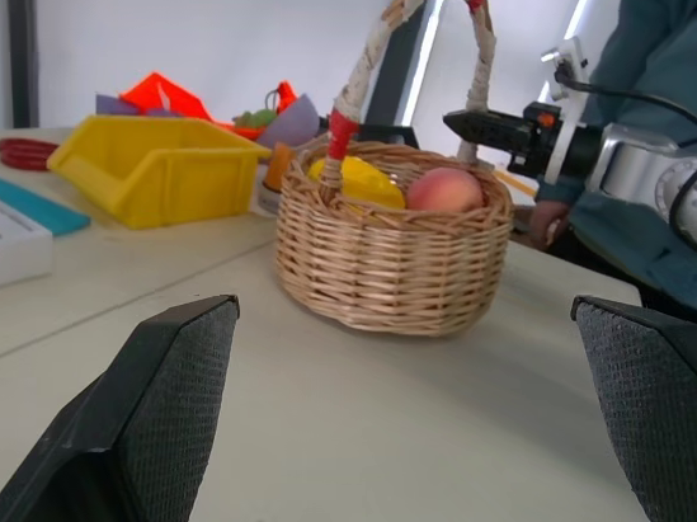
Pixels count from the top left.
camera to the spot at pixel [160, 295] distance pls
14.9 inches
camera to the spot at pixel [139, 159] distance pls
21.5 inches
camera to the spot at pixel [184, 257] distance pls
17.6 inches
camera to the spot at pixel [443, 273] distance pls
14.3 inches
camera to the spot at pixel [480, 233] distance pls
14.5 inches
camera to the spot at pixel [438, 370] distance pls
14.4 inches
